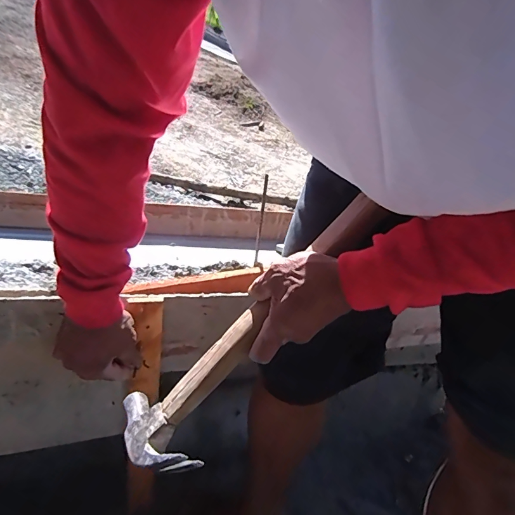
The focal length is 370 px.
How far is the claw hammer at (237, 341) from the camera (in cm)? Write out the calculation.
Opposite edges: (363, 193), (156, 472)
True span across the view ≈ 34.3 cm
Span in the image = sqrt((363 - 156)^2 + (472 - 193)^2) = 347 px
Distance = focal length * true span / span in the image = 370 * 34.3 / 347 = 36.6 cm
